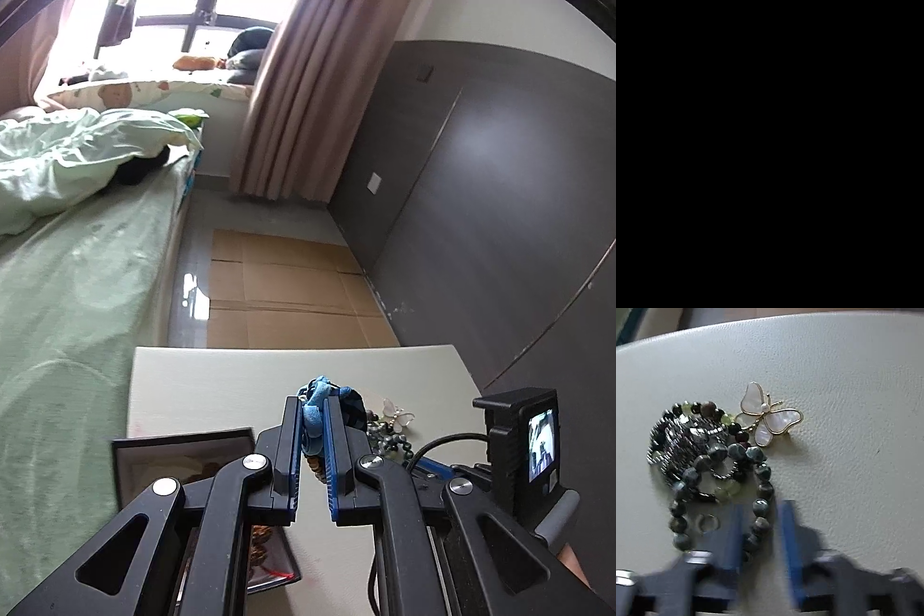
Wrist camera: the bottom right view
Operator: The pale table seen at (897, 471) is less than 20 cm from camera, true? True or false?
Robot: True
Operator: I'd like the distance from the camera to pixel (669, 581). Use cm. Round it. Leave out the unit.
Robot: 7
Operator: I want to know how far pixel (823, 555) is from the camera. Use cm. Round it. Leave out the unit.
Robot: 8
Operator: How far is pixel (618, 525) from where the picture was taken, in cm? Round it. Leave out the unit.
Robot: 13
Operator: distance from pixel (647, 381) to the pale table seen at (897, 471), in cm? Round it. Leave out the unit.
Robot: 18
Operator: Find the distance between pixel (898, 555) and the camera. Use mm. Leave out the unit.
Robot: 111
